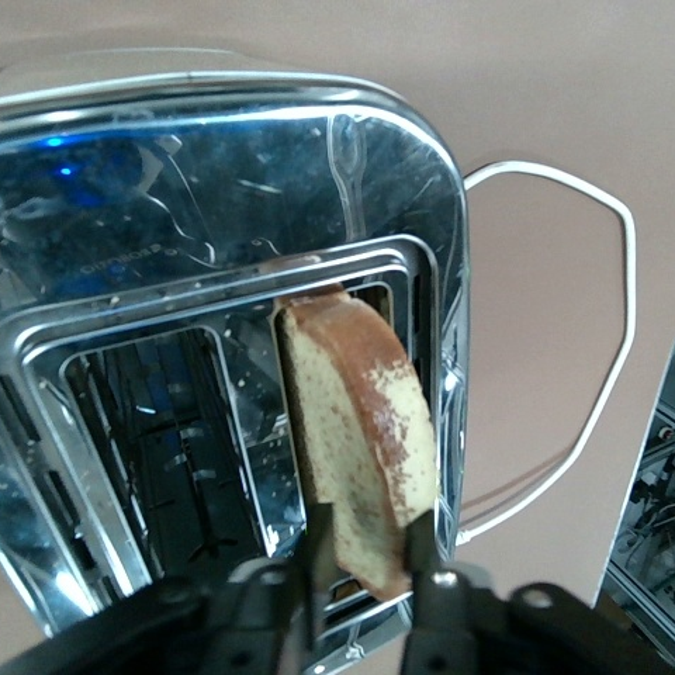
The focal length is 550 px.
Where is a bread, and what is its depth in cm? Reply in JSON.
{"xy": [360, 421], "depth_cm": 13.3}
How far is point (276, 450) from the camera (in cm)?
17.0
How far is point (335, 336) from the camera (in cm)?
13.7
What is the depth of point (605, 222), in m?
0.462
